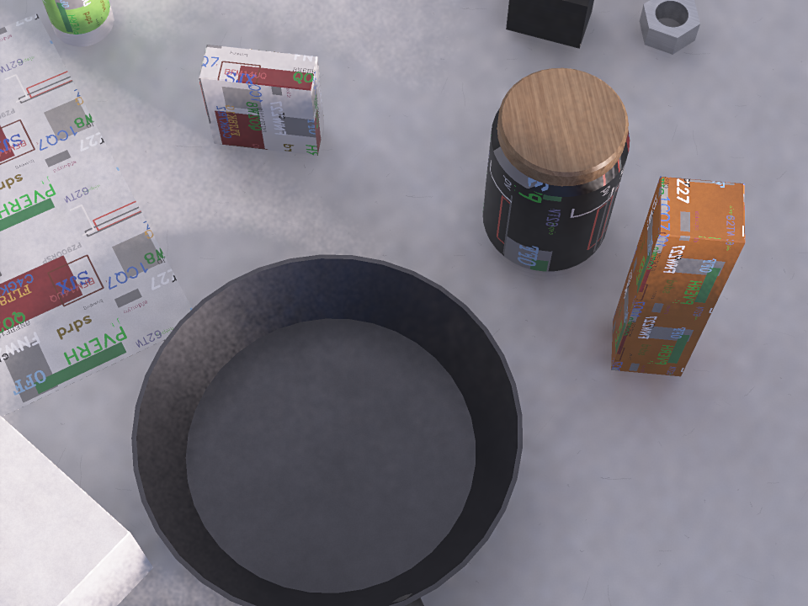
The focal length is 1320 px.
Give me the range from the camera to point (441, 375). 0.868 meters
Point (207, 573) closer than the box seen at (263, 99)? yes
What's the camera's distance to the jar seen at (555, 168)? 0.796 meters
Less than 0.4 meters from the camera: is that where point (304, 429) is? no
